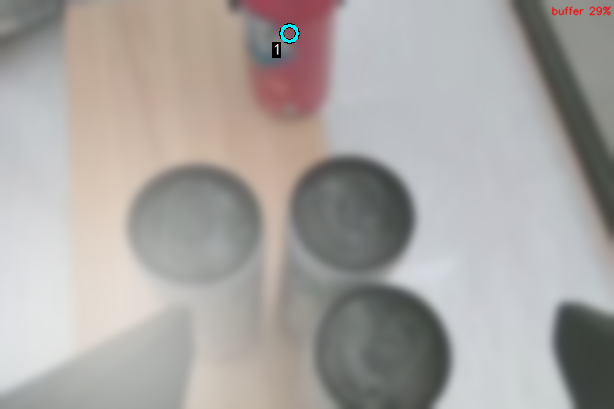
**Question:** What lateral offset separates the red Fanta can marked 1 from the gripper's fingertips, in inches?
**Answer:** 1.3 left

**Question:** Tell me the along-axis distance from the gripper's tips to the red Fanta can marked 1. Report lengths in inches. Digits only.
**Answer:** 10.4

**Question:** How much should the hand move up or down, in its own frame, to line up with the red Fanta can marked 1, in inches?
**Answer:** 2.7 up

